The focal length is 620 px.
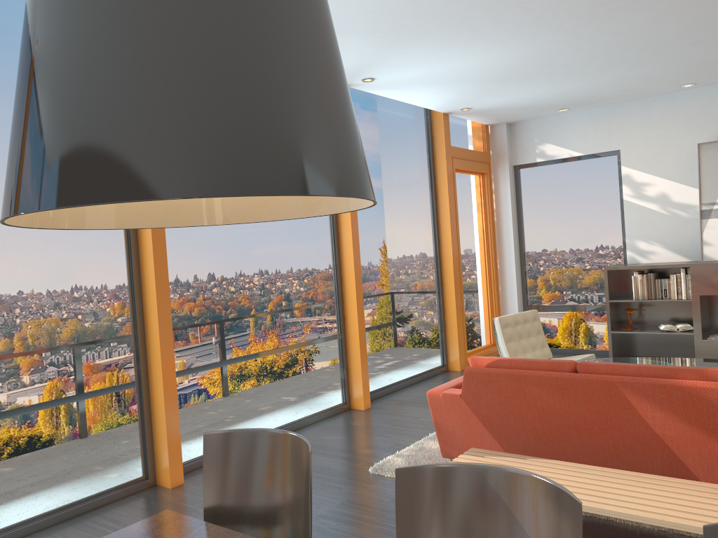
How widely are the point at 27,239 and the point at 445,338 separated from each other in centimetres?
507

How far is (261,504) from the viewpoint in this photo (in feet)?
6.63

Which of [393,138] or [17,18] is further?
[393,138]

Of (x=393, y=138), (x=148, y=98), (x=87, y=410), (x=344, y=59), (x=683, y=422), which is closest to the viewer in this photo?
(x=148, y=98)

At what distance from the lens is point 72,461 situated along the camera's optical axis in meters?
3.93

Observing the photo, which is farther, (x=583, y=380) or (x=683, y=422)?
(x=583, y=380)

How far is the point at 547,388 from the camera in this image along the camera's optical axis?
3.39m

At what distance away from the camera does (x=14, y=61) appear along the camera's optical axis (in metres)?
3.75

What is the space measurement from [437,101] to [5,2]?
4.39m

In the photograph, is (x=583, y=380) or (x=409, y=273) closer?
(x=583, y=380)

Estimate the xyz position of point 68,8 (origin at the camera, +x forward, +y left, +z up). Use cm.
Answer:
(78, 36, 32)

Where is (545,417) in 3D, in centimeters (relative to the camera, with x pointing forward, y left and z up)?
(345, -104, -86)

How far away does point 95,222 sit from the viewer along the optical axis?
3.77ft

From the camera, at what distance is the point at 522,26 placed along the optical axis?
469 cm

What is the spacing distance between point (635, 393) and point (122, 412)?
10.5 feet

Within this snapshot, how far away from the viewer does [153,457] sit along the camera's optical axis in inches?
171

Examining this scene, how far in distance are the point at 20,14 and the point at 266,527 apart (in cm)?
346

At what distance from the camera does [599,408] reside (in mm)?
3247

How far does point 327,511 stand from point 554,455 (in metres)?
1.37

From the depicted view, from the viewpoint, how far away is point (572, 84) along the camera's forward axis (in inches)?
259

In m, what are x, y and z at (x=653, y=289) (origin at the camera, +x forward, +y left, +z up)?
(7.02, -3.32, -0.29)

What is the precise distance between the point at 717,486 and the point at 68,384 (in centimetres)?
364

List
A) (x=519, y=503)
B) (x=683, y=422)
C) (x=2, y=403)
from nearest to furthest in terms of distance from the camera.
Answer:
1. (x=519, y=503)
2. (x=683, y=422)
3. (x=2, y=403)
